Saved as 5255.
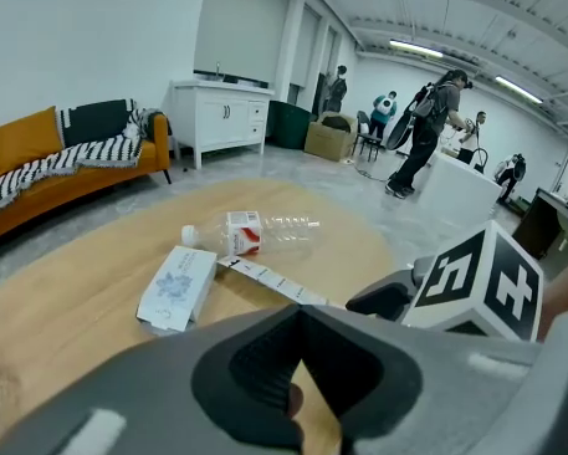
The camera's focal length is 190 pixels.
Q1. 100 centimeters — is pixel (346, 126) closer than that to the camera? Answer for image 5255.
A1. no

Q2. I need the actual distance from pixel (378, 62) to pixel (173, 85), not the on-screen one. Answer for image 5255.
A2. about 498 centimeters

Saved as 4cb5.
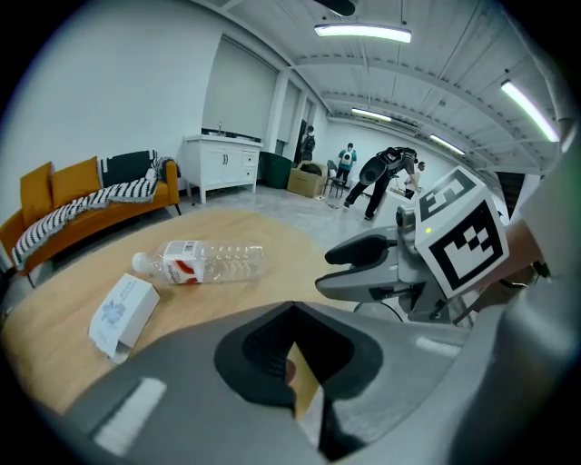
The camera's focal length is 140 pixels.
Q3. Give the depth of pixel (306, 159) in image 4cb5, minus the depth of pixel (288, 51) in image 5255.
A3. 136 centimeters

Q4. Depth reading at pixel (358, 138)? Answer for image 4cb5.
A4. about 396 centimeters

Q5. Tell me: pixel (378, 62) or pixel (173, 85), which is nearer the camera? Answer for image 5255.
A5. pixel (173, 85)

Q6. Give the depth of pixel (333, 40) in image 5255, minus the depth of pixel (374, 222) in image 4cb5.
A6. 115 centimeters

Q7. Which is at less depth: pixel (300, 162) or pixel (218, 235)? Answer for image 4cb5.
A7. pixel (218, 235)

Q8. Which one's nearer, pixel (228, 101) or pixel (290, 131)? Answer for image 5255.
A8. pixel (228, 101)

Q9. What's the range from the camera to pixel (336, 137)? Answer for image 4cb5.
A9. about 424 centimeters

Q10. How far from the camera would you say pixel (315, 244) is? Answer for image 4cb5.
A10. about 38 centimeters

